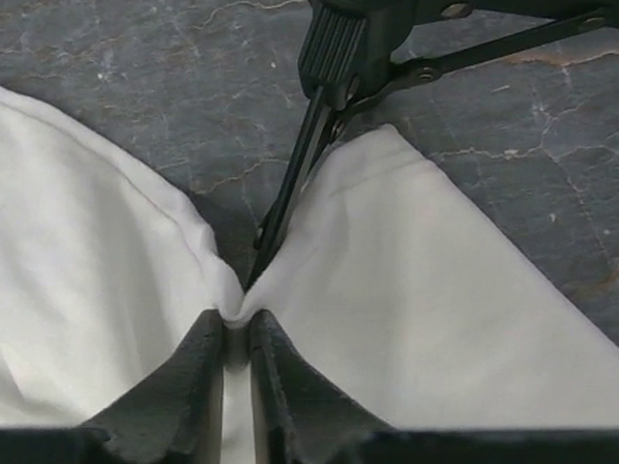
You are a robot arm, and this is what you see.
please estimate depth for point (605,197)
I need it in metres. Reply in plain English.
Relative to the camera, point (605,197) sits at a depth of 0.183 m.

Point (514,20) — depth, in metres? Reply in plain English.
Point (514,20) has a depth from the camera of 0.191 m.

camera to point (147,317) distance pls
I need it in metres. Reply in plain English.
In this image, the depth of point (147,317) is roughly 0.174 m.

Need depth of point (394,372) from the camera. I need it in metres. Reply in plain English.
Point (394,372) appears at a camera distance of 0.174 m.

